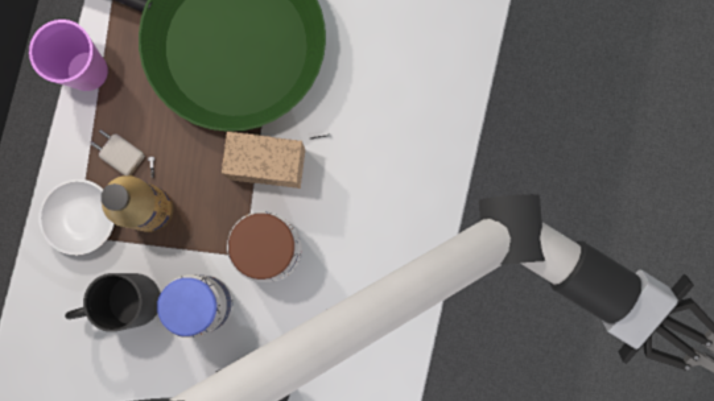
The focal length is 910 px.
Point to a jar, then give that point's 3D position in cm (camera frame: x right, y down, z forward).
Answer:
(264,247), at (-10.9, 5.5, 107.9)

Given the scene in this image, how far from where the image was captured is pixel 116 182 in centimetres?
104.4

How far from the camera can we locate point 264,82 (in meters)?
1.20

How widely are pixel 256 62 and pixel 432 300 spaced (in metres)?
0.46

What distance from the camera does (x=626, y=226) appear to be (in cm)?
187.1

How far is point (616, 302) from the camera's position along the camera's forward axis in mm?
959

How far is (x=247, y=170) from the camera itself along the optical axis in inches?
43.78

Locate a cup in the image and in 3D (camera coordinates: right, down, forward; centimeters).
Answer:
(67, 56), at (-37.7, -18.8, 118.3)

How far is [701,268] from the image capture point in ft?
6.11

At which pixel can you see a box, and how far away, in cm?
[263, 160], 111.3 cm

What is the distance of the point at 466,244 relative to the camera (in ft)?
3.02

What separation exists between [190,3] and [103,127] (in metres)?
0.20

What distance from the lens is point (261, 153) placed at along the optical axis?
1.11m

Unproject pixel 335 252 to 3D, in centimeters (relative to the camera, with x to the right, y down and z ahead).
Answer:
(-2.7, 6.7, 118.0)

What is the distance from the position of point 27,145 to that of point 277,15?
0.91 m

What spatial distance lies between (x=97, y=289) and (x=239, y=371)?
366 millimetres

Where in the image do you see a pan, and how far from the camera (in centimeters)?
(221, 33), 120.1 centimeters

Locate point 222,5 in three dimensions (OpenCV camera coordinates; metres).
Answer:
(-0.178, -0.258, 1.204)
